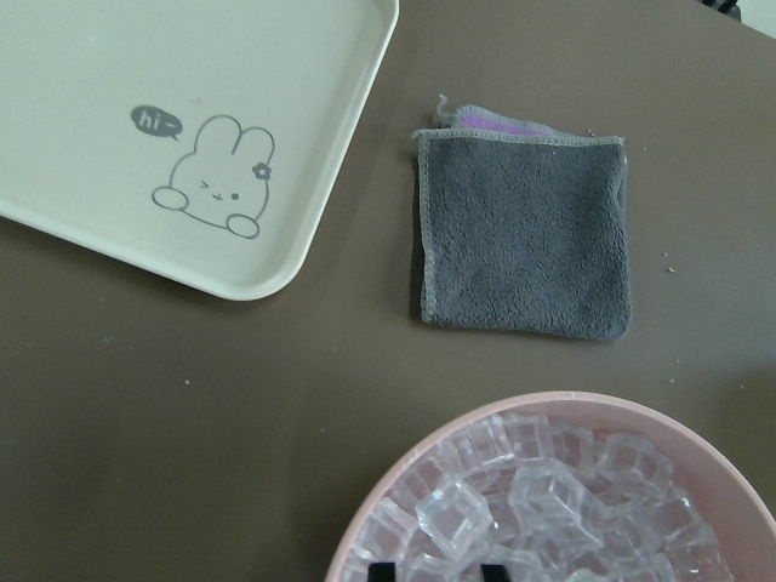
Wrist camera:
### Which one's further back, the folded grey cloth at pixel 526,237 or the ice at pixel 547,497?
the folded grey cloth

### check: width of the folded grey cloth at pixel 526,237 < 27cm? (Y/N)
Y

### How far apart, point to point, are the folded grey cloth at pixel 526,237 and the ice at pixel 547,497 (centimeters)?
14.5cm

